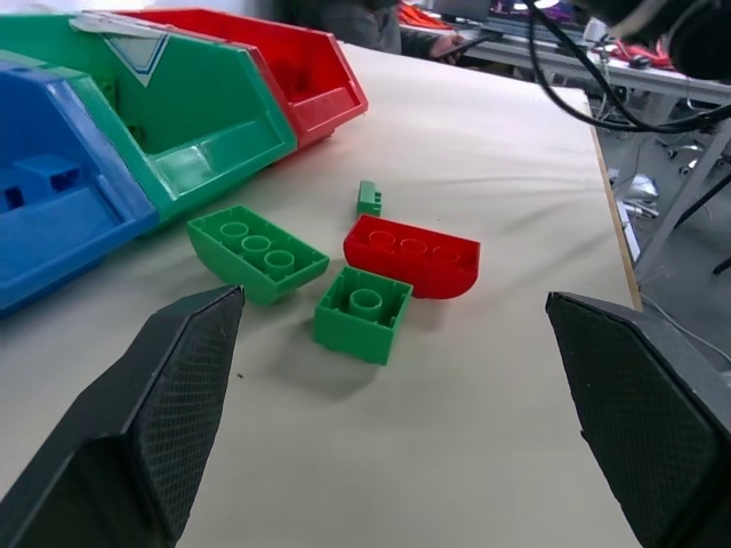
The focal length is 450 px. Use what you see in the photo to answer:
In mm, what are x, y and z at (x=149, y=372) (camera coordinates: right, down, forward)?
(-31, 14, 64)

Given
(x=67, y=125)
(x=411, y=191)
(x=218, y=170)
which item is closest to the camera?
(x=67, y=125)

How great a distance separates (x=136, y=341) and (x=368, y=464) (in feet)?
0.290

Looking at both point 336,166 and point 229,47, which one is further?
point 336,166

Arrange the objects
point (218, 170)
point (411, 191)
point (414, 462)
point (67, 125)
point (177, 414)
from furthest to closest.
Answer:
point (411, 191) → point (218, 170) → point (67, 125) → point (414, 462) → point (177, 414)

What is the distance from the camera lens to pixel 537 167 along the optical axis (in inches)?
14.98

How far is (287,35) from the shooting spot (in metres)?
0.369

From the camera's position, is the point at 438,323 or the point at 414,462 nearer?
the point at 414,462

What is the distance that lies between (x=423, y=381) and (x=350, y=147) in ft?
0.813

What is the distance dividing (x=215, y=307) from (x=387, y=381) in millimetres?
94

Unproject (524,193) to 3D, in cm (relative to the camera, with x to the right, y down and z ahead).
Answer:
(11.8, -6.0, 32.8)

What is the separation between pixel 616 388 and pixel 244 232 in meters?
0.168

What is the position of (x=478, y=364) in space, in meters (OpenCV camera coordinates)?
(0.045, 0.035, 0.177)

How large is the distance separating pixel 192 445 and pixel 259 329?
10.9 cm

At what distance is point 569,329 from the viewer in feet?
0.311

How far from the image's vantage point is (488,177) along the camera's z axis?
1.131ft

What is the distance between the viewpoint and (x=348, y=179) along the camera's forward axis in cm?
31.1

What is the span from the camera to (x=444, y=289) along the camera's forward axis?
20.1 cm

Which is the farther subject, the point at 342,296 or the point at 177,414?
the point at 342,296

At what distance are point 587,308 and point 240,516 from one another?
100 mm

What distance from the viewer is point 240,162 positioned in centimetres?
24.1

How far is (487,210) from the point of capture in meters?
0.296

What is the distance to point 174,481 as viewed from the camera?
0.218 ft
